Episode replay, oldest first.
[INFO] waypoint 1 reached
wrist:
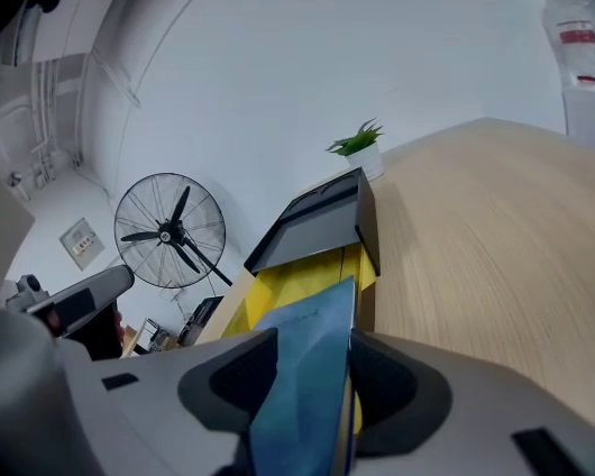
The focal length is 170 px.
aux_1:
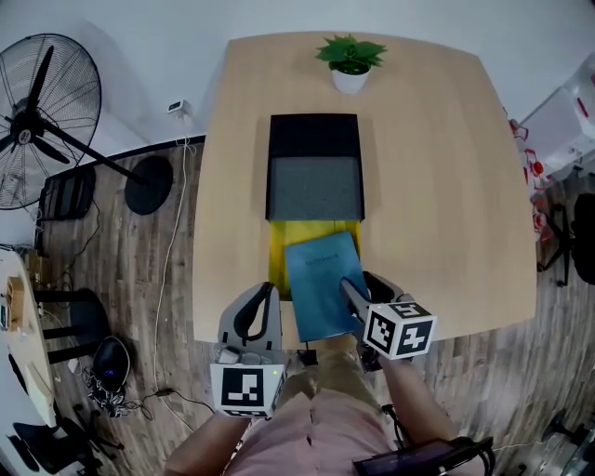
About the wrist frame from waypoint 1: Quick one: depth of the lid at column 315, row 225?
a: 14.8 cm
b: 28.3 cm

b

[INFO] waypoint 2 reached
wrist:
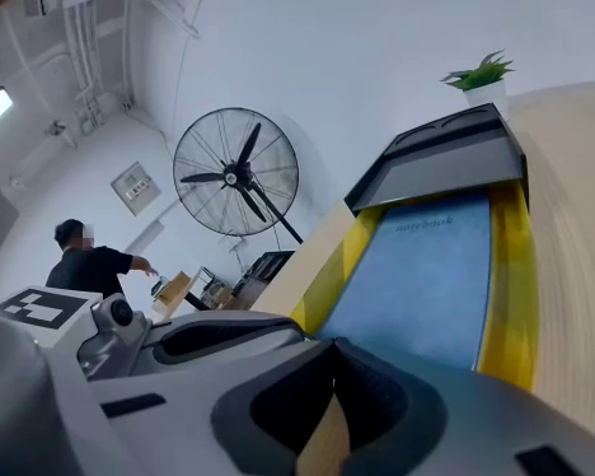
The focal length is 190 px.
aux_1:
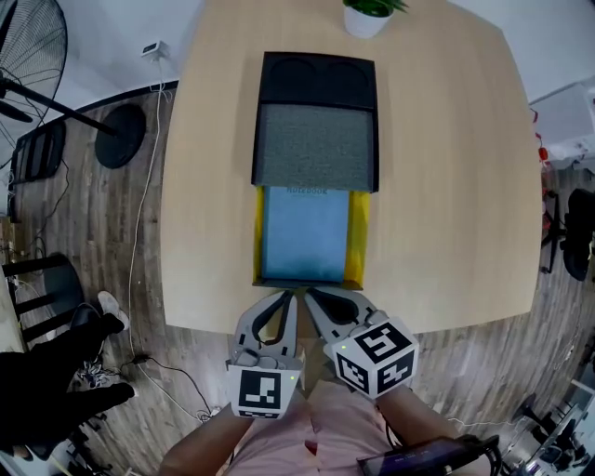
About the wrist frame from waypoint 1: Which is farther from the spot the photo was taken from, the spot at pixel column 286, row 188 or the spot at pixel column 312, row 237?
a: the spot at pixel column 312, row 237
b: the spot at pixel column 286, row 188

b

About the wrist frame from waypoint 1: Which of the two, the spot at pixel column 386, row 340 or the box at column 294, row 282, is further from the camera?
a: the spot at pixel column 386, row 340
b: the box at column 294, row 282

b

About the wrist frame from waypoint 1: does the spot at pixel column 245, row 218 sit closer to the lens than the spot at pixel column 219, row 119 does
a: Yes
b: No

b

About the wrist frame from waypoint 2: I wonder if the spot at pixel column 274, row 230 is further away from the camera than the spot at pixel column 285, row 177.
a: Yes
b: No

a

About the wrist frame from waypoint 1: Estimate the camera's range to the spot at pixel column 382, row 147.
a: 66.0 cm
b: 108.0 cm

a

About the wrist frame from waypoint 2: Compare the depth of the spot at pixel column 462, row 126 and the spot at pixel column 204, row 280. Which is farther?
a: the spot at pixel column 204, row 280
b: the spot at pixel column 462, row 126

a

